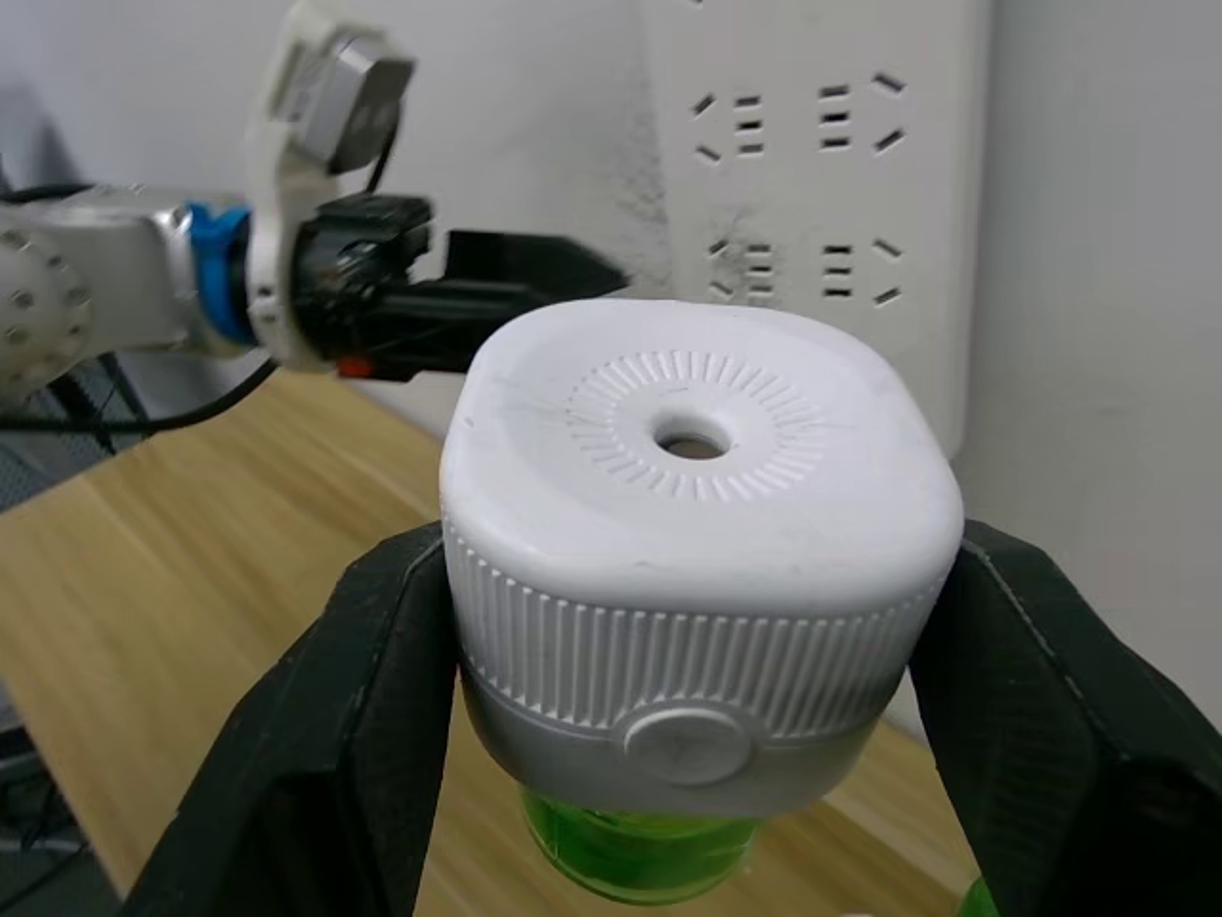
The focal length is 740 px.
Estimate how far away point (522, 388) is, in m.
0.091
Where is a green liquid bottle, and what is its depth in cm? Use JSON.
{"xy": [640, 856], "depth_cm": 10.0}
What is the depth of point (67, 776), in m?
0.406
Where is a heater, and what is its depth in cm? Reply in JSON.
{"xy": [697, 480], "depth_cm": 7.8}
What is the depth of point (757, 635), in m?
0.070
